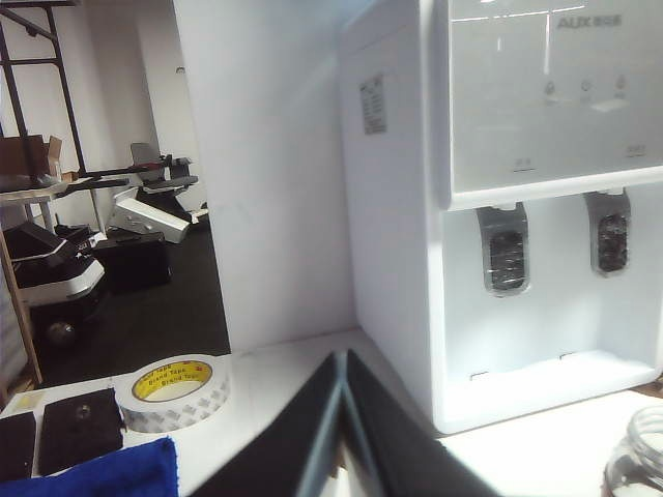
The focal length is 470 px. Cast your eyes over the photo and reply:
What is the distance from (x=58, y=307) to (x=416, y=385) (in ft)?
8.126

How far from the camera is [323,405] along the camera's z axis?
0.263 feet

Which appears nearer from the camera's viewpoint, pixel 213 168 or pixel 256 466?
pixel 256 466

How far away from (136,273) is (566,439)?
314.0cm

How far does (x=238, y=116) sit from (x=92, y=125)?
351.0 centimetres

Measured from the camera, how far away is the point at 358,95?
1.638 ft

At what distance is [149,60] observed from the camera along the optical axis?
3.523 m

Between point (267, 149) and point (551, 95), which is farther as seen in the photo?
point (267, 149)

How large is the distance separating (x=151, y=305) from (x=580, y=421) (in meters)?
2.640

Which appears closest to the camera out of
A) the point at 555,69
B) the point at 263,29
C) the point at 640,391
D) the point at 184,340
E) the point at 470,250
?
the point at 555,69

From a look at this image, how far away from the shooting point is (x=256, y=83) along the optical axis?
543mm

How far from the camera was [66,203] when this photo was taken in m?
3.420

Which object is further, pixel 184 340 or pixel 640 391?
pixel 184 340

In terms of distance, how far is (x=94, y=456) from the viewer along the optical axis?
1.410 feet

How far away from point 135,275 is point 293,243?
2848 millimetres

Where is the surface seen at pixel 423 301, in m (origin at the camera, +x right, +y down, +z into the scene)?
(0.072, 0.045, 0.410)

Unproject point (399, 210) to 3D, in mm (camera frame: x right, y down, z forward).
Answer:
(54, -36, 432)

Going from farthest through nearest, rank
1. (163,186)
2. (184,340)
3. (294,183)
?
(163,186), (184,340), (294,183)

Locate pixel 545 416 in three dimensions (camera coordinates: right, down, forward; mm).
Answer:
(188, 153, 433)

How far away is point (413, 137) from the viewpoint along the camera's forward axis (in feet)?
1.247

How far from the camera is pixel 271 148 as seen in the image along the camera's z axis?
0.567 metres

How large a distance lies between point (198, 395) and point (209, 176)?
248 mm

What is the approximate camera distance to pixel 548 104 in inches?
13.38
